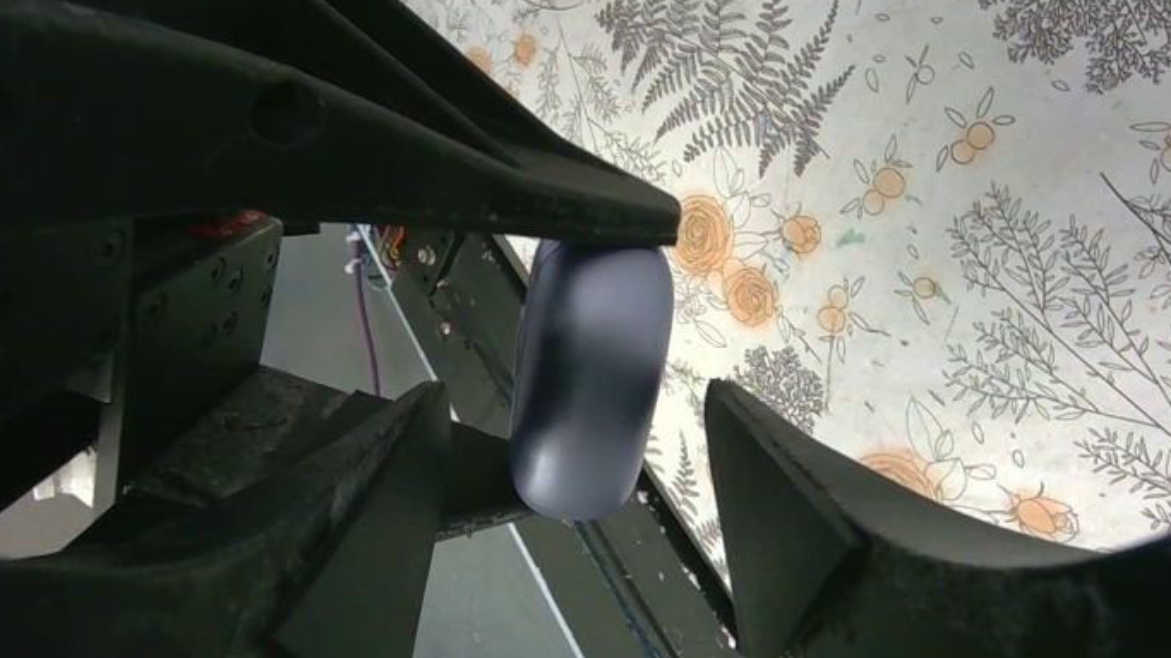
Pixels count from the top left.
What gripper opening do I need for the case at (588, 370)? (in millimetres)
27
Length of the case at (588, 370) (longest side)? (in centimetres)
5.3
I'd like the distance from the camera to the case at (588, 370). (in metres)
0.132
